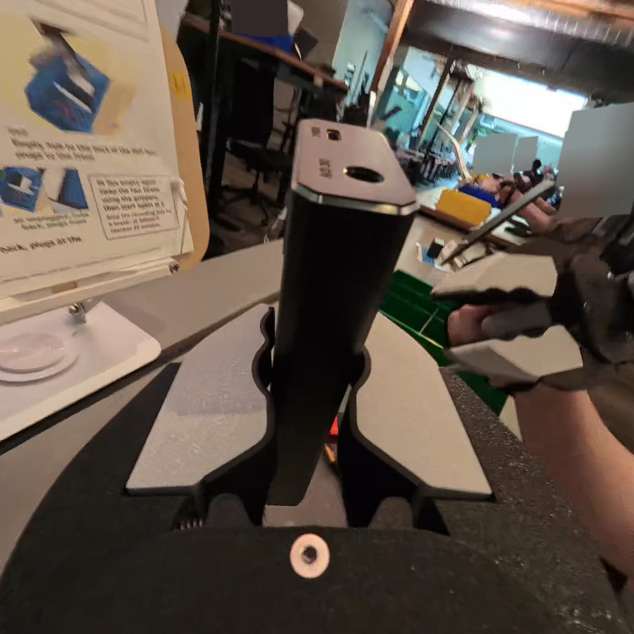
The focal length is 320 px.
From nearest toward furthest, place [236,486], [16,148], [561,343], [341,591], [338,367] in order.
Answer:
[341,591], [236,486], [338,367], [561,343], [16,148]

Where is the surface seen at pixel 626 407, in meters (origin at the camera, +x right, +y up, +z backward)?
(2.098, -0.615, -2.200)

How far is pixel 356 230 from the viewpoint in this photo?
61 millimetres

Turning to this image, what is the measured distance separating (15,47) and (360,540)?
13.45 inches

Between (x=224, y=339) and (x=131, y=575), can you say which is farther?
(x=224, y=339)

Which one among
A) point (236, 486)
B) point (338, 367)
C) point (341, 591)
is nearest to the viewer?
point (341, 591)

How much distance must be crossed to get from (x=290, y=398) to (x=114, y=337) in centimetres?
40.6

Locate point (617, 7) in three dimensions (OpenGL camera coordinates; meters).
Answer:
(3.601, 3.698, -4.065)

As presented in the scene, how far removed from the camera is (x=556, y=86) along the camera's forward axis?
16.642ft

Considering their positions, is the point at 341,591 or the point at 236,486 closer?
the point at 341,591

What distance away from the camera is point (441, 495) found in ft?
0.200

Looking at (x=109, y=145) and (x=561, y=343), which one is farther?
(x=109, y=145)

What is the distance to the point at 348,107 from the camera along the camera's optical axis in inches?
140.18

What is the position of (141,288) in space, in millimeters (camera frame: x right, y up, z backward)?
(-283, 46, -523)

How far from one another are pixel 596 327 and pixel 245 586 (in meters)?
0.243

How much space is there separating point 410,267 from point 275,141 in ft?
15.107

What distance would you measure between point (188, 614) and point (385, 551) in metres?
0.029

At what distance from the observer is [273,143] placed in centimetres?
480.6

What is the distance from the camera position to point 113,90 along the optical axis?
0.905 ft

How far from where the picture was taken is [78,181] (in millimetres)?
263

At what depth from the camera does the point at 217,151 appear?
243.7 cm

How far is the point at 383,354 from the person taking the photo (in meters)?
0.098
